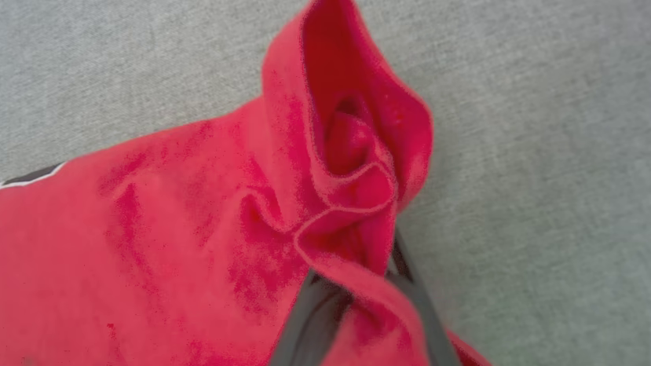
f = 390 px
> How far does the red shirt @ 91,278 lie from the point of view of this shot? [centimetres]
Estimated at 13.8 cm.
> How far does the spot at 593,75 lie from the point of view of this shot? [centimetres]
Estimated at 11.5 cm.
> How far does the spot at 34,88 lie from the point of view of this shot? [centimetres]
Estimated at 18.6 cm.
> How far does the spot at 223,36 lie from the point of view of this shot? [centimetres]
Estimated at 15.9 cm.
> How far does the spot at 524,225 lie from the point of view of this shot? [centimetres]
Estimated at 11.3 cm.
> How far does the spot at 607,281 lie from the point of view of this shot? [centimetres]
Estimated at 10.4 cm.
